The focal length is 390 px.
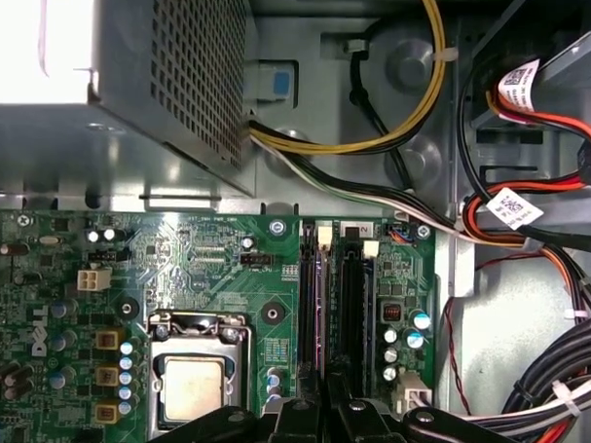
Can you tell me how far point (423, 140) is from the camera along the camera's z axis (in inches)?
7.98

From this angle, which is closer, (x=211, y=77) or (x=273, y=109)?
(x=211, y=77)

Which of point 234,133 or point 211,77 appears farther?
point 234,133

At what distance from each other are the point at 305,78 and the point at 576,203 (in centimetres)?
14.4

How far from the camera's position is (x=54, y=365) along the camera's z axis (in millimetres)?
197

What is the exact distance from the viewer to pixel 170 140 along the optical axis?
85 millimetres

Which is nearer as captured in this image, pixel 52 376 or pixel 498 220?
pixel 498 220

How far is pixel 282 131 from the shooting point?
20.7 centimetres

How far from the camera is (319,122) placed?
206 mm

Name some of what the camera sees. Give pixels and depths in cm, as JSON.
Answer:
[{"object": "processor socket", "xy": [194, 387], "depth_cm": 18.7}]

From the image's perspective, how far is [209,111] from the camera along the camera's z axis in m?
0.12

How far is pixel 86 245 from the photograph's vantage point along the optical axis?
7.81 inches

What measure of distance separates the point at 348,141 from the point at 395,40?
59 millimetres

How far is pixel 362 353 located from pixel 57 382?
0.15m

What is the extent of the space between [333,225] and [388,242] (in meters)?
0.03

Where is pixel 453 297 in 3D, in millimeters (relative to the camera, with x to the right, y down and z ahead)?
(81, 39, 198)

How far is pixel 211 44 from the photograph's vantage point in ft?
0.39

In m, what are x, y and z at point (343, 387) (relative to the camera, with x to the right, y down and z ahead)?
(0.015, 0.054, 0.124)
